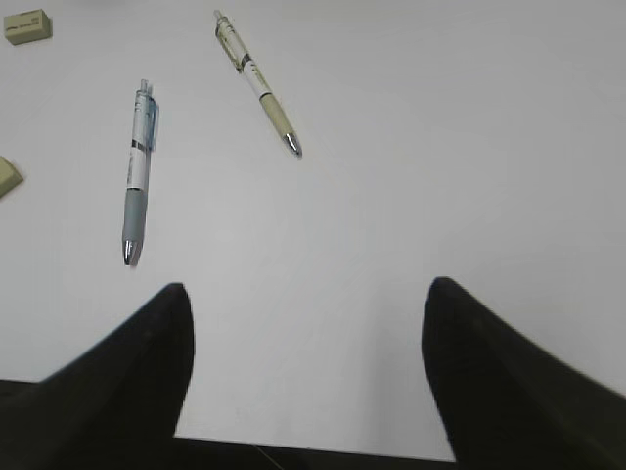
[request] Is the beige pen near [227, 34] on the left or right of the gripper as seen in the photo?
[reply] Left
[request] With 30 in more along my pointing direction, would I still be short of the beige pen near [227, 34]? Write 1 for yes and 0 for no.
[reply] 0
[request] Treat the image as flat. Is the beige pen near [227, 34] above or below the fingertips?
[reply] Above
